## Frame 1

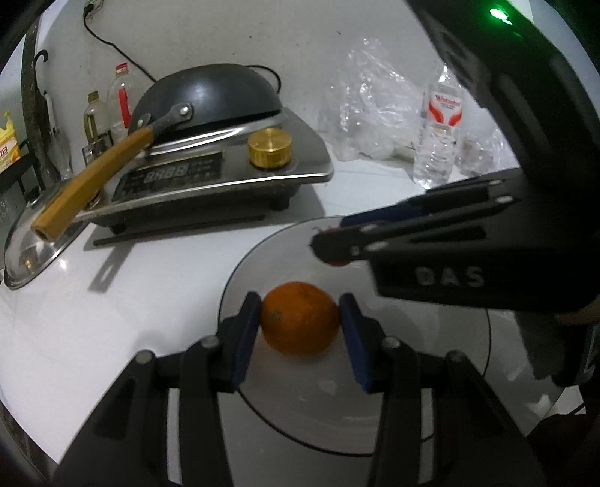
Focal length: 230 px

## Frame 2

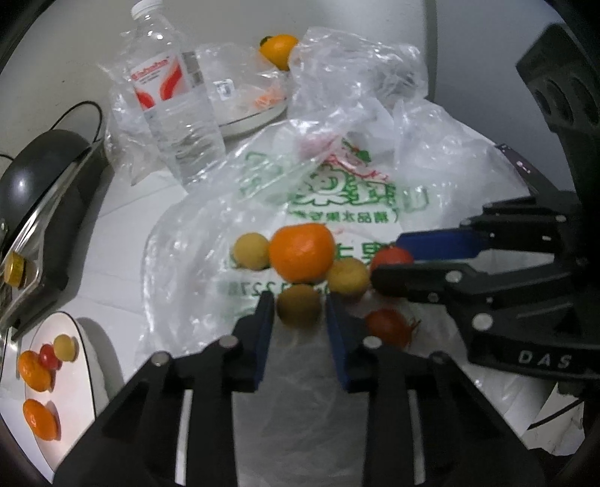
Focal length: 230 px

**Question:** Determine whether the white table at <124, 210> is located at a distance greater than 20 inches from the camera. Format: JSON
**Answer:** {"result": false}

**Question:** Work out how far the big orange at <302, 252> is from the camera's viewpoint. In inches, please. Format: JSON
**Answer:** {"result_in": 4.8}

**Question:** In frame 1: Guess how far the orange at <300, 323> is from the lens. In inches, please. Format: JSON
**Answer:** {"result_in": 4.0}

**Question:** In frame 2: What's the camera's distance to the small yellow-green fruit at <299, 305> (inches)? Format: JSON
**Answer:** {"result_in": 4.5}

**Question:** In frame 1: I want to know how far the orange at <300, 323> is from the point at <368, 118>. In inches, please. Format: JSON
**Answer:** {"result_in": 13.9}

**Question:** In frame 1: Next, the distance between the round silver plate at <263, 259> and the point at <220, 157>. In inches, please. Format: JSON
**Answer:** {"result_in": 4.5}

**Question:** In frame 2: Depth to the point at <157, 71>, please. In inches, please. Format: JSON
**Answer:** {"result_in": 4.9}

